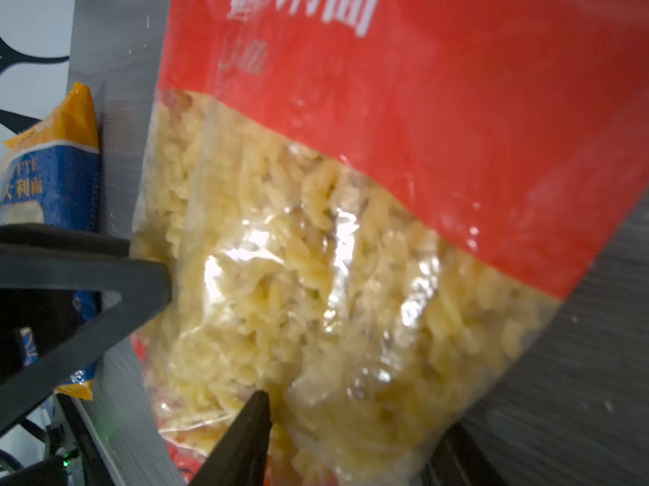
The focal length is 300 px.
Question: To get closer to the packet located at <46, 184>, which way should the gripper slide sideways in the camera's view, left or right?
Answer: left

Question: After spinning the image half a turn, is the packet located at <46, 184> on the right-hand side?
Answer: yes

